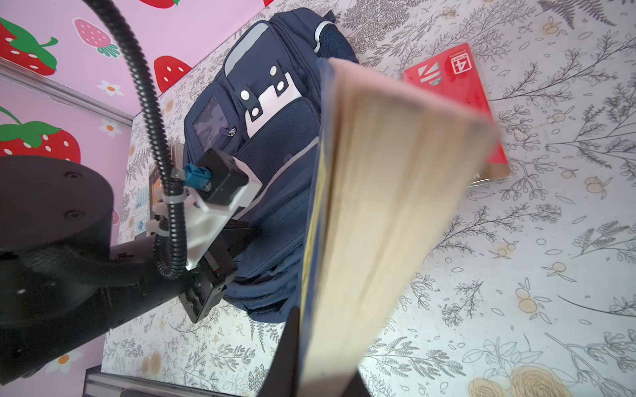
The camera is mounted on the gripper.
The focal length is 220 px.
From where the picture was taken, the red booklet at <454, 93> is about 10.5 inches away.
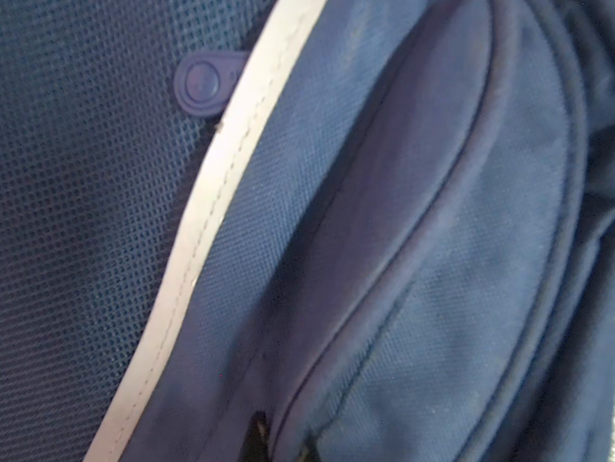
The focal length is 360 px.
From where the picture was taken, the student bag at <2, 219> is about 3.2 inches away.
